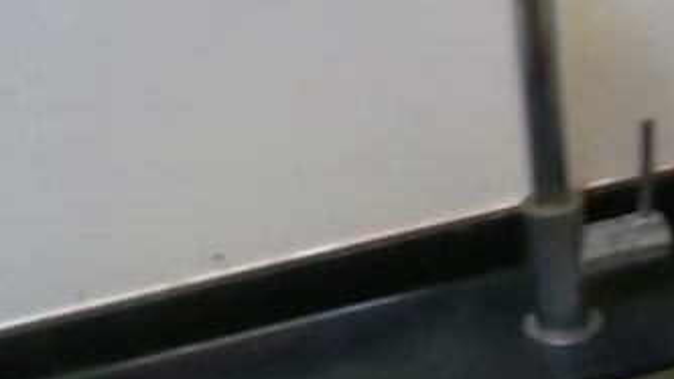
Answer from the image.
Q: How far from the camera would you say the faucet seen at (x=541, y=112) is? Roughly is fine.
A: Around 37 centimeters.
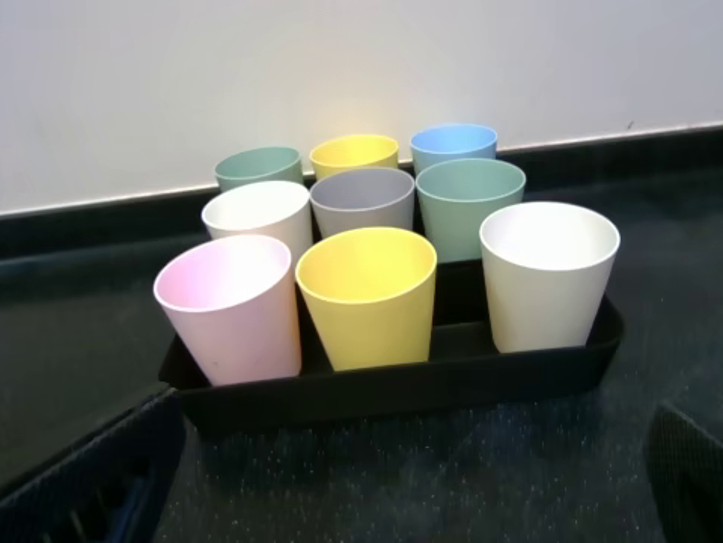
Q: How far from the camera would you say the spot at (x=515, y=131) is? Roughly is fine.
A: Around 48 centimeters.
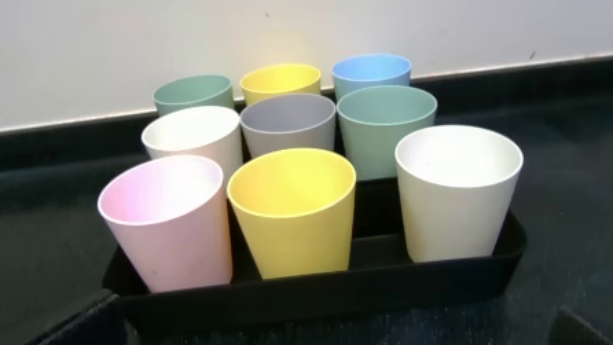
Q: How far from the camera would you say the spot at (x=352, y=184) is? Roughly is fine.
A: Around 25 centimeters.
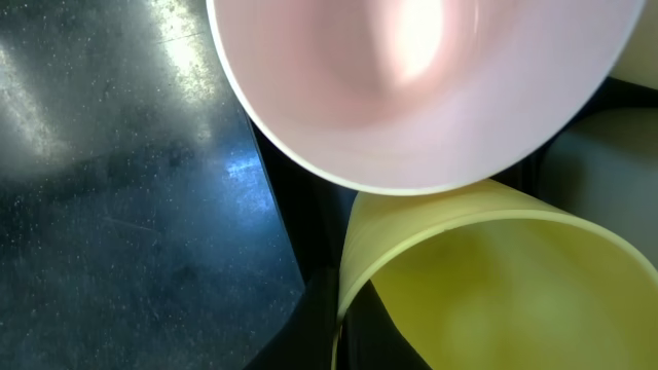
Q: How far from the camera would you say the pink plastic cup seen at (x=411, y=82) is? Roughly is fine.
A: Around 14 centimeters.
